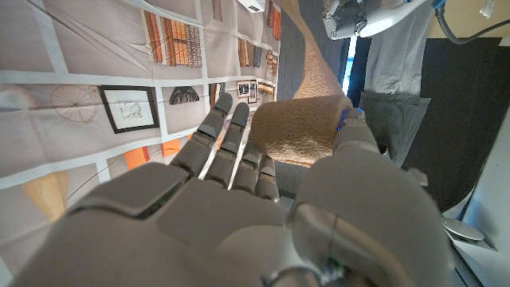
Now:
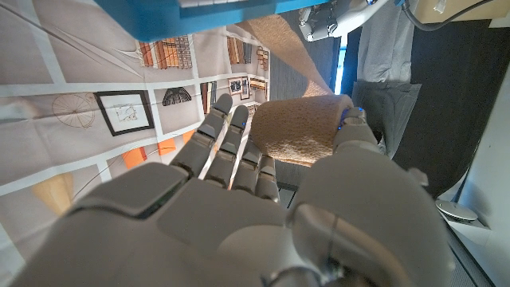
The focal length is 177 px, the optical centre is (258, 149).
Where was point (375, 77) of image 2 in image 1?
[384, 89]
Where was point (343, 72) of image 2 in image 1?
[350, 82]
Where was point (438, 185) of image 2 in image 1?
[443, 201]
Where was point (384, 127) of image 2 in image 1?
[390, 140]
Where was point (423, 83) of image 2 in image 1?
[432, 97]
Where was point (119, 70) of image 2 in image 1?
[127, 64]
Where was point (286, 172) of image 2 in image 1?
[286, 179]
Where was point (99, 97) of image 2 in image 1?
[103, 91]
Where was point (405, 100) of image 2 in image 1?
[414, 113]
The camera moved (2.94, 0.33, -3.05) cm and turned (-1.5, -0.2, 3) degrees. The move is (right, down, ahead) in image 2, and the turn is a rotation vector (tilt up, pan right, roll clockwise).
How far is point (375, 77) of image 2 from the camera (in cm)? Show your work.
Same point in image 1: (384, 89)
Lens distortion: small, but non-square pixels can throw off triangulation
Depth by eye ~ 116.3 cm
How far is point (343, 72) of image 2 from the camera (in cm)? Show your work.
Same point in image 1: (350, 82)
Lens distortion: small, but non-square pixels can throw off triangulation
Depth by eye ~ 171.7 cm
